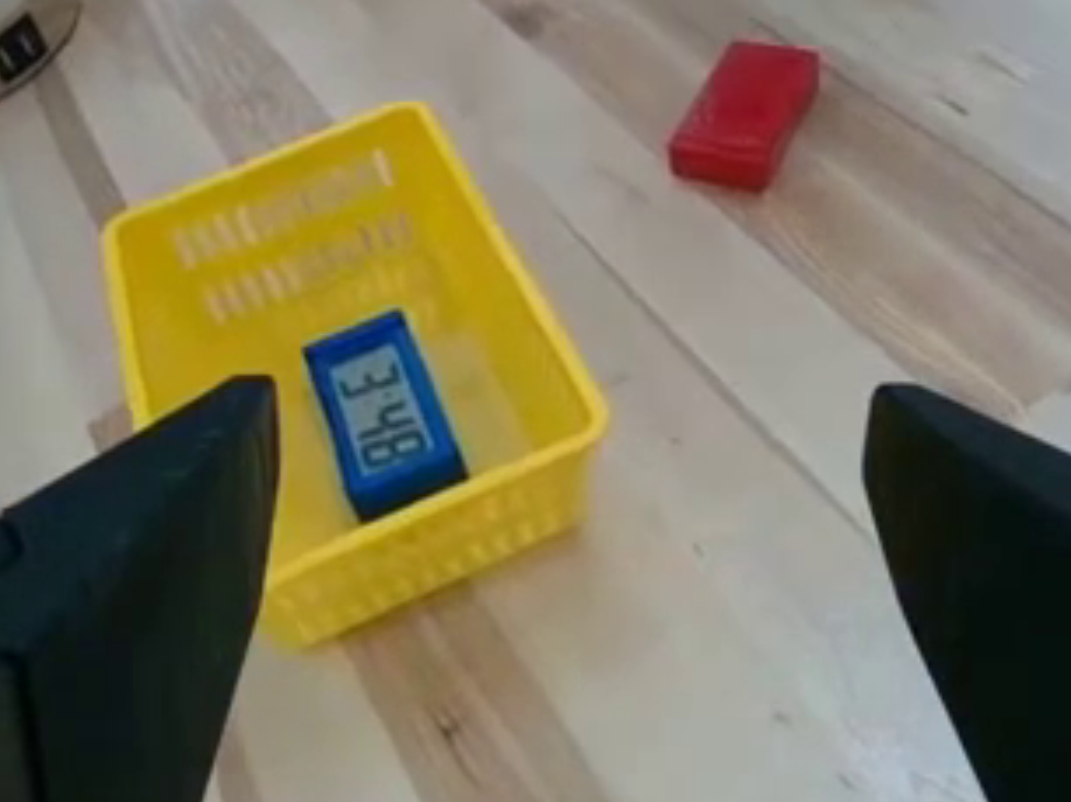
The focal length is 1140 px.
Tell me the width of the red charger block @ (x=729, y=141) in the real world. Use mm.
=> 36 millimeters
what depth is the red charger block @ (x=729, y=141) at
Use mm.
=> 395 millimeters
Camera distance of the yellow tray @ (x=334, y=232)? Use mm.
=> 389 millimeters
